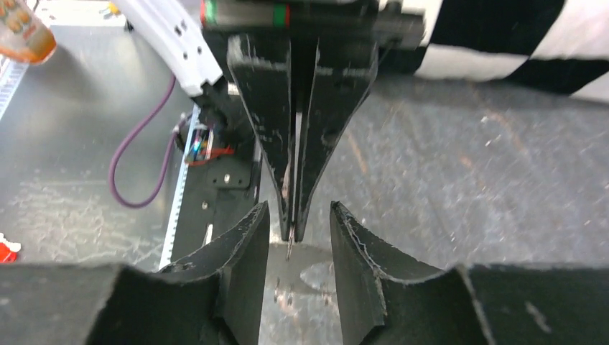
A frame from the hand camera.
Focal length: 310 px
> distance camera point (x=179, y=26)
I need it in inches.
around 13.8 in
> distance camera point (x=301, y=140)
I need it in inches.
around 5.7 in
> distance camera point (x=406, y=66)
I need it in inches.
around 19.6 in
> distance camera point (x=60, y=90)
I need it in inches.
around 22.2 in
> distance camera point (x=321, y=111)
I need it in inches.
around 4.9 in
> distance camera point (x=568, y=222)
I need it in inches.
around 18.2 in
